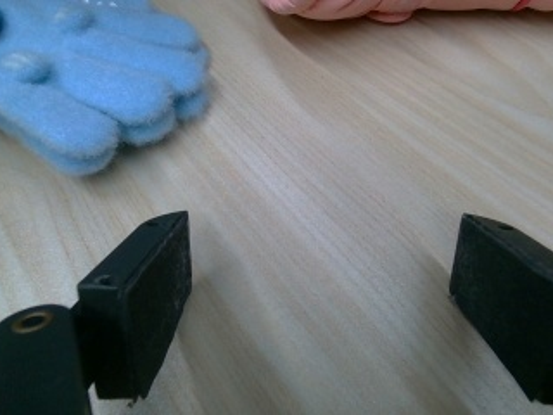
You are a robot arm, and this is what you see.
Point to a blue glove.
(66, 78)

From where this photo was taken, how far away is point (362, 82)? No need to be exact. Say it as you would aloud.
fourteen centimetres

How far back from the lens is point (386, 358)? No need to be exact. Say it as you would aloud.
ten centimetres

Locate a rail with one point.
can't see any rail

